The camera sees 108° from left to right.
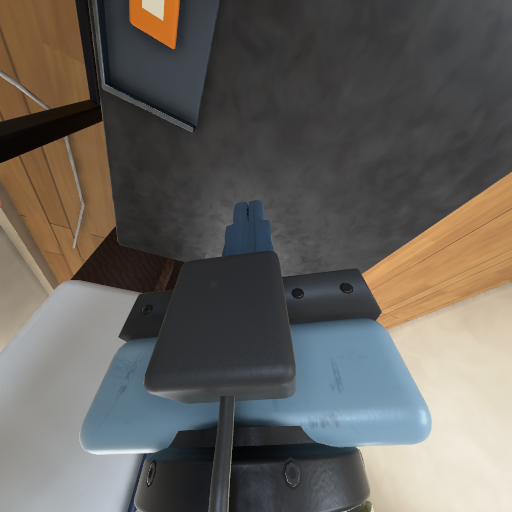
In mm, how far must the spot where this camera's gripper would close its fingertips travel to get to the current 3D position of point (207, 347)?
127

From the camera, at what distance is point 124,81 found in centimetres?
24.9

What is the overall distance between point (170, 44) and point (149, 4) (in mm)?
30

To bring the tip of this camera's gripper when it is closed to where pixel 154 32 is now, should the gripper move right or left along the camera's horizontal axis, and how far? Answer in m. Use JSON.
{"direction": "left", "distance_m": 0.111}

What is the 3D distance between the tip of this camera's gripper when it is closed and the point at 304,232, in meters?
0.324

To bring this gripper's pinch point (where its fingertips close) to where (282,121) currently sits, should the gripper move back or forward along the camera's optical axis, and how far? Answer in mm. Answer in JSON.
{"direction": "forward", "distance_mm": 133}

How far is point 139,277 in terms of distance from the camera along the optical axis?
79.5 centimetres

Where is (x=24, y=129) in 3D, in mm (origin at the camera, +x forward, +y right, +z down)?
(440, -556, -304)

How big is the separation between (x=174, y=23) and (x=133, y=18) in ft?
0.144

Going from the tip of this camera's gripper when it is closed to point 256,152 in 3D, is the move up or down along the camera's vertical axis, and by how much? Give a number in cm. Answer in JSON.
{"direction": "up", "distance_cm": 14.7}

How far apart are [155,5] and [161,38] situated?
0.023m

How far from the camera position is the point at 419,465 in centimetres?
205.9

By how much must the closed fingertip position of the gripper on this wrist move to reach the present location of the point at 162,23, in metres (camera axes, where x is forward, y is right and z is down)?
(0.048, -0.099, -0.224)

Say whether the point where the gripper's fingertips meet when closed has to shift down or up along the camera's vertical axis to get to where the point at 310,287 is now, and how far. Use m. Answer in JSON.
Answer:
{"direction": "down", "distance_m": 0.046}

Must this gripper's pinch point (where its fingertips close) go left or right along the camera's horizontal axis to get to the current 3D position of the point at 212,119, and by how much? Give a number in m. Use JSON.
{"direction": "left", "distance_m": 0.064}

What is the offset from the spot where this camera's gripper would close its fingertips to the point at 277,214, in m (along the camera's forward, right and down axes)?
(0.260, 0.053, -0.060)

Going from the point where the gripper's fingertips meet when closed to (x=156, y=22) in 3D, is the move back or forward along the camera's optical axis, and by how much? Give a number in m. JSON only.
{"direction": "forward", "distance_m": 0.048}

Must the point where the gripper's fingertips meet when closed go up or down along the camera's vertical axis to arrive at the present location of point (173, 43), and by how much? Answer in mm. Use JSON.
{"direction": "up", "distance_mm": 214}

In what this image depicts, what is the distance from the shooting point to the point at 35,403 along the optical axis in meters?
0.309

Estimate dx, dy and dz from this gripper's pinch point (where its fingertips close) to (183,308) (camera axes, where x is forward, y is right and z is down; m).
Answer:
(-0.108, -0.014, 0.047)
